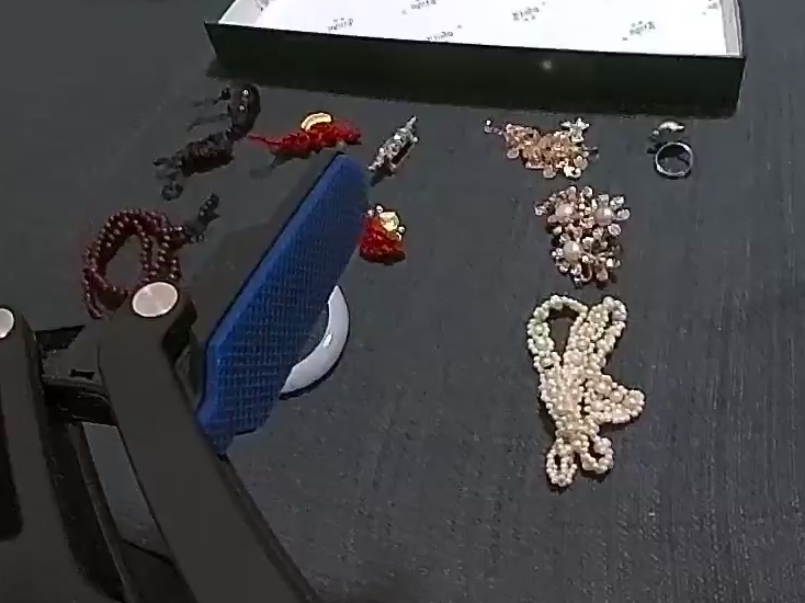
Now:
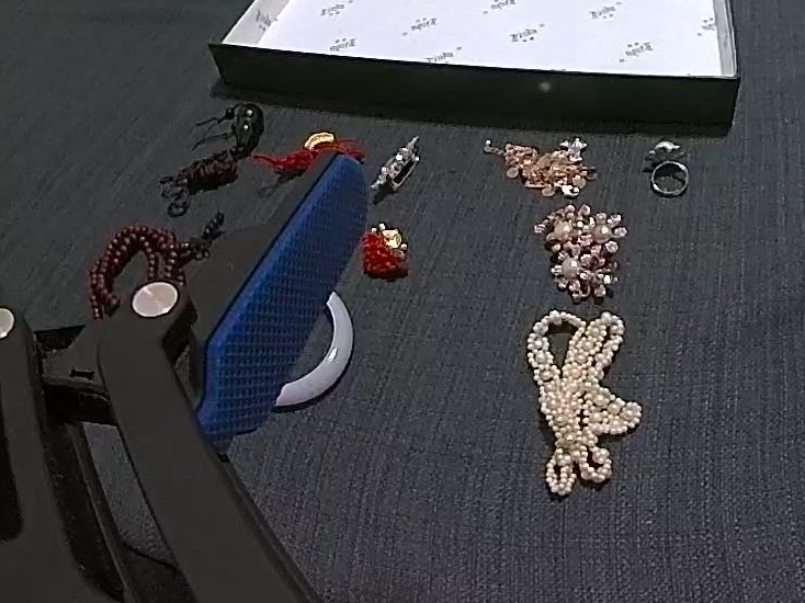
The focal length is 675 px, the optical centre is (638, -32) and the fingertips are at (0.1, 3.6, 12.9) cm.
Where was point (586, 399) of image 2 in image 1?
[587, 386]
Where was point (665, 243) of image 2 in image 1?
[668, 226]
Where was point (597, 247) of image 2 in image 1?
[599, 229]
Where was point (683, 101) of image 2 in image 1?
[687, 80]
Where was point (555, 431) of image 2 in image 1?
[555, 420]
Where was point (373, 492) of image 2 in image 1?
[368, 482]
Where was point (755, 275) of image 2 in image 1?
[761, 257]
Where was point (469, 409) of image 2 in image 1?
[467, 395]
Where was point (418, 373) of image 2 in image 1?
[414, 358]
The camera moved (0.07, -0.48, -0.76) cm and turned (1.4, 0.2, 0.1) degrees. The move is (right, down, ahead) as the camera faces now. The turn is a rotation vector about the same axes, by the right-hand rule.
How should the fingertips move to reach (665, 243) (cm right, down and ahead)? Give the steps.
In image 1: (668, 226)
Lens distortion: too large to triangulate
Depth ≈ 30.5 cm
Right of the camera ≈ 1.3 cm
Down from the camera ≈ 13.2 cm
From the fingertips = (right, down, depth) − fingertips = (1.3, 13.2, 30.5) − (0.1, 3.6, 12.9) = (1.2, 9.6, 17.6) cm
Between the fingers? no
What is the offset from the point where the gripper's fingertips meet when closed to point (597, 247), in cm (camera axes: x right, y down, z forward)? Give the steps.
In image 1: (599, 229)
Lens distortion: too large to triangulate
Depth ≈ 28.5 cm
Right of the camera ≈ -1.9 cm
Down from the camera ≈ 12.5 cm
From the fingertips = (right, down, depth) − fingertips = (-1.9, 12.5, 28.5) − (0.1, 3.6, 12.9) = (-2.0, 8.9, 15.6) cm
Between the fingers? no
